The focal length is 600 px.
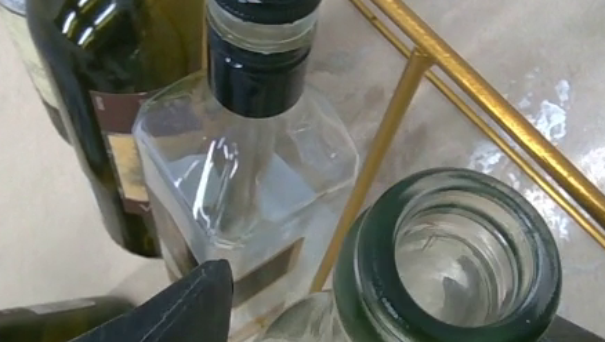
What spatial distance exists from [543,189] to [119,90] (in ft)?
0.69

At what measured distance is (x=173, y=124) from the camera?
0.20m

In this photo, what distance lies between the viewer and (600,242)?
0.954ft

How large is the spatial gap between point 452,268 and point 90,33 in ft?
0.60

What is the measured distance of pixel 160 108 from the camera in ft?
0.69

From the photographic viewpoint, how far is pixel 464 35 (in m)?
0.34

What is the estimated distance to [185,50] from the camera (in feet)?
0.80

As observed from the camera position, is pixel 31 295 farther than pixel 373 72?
Yes

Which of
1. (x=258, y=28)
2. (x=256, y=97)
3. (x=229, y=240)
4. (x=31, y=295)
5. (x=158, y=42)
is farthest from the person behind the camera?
(x=31, y=295)

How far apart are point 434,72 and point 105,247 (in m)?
0.27

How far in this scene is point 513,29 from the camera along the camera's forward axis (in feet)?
1.08

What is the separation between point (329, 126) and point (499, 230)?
0.12 meters

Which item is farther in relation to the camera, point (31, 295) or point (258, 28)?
point (31, 295)

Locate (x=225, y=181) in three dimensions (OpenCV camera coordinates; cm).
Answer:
(-2.4, 0.3, 19.3)

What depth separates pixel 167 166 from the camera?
20.6 centimetres

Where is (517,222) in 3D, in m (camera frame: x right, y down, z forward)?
(0.034, 0.008, 0.093)

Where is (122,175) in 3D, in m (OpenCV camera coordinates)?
(-0.087, 0.003, 0.298)

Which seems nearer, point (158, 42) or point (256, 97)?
point (256, 97)

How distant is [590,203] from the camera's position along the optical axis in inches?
4.67

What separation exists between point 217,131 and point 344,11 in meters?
0.21

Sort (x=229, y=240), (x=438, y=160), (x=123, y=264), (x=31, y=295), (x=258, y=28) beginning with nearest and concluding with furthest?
(x=258, y=28) → (x=229, y=240) → (x=438, y=160) → (x=123, y=264) → (x=31, y=295)

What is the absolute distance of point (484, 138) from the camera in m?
0.33

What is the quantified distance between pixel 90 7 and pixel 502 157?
21.9 cm
